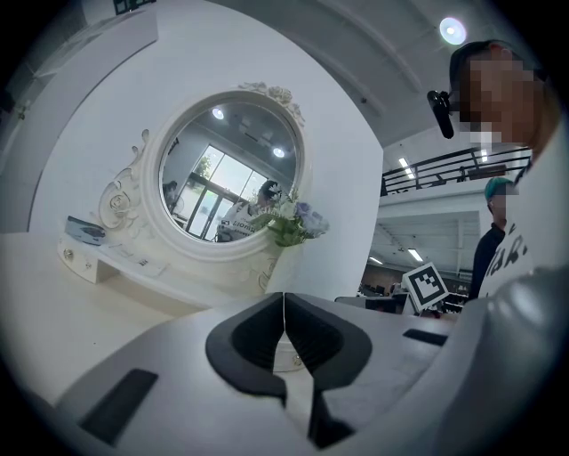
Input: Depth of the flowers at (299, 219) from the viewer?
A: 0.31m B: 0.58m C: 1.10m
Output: A
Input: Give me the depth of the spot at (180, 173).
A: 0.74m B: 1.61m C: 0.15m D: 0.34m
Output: D
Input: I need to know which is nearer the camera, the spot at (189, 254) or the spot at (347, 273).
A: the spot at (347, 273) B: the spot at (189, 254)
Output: B
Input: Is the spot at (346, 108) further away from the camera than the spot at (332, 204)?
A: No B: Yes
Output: B
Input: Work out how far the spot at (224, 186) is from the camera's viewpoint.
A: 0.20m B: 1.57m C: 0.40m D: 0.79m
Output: C
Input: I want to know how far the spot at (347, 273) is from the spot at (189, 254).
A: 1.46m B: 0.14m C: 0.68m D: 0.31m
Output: C
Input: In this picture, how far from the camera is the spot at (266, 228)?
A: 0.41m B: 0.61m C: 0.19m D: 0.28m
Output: A
